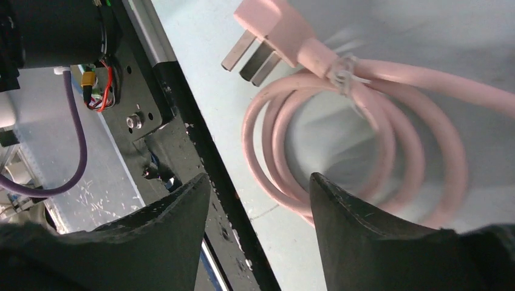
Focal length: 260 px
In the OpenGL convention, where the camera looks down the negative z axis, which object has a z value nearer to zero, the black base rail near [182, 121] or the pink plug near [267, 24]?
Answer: The pink plug.
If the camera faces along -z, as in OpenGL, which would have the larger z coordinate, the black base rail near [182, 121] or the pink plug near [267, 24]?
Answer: The pink plug.
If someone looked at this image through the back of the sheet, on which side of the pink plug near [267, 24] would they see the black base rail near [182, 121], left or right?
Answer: Right.
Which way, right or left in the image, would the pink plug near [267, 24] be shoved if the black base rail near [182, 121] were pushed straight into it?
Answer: Right.
